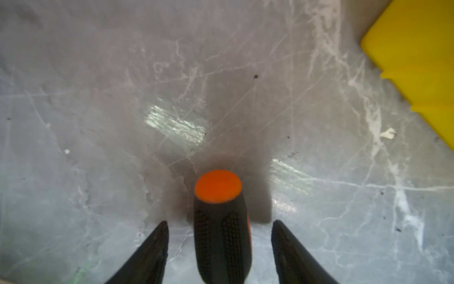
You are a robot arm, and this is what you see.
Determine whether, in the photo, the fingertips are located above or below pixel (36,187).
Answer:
Below.
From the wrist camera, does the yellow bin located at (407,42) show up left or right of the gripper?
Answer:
Right.
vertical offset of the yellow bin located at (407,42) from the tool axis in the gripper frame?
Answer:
Up 0.091 m.
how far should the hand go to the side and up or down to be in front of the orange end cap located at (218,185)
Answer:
Left 0.001 m, then up 0.036 m.
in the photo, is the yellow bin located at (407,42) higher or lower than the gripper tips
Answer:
Higher.
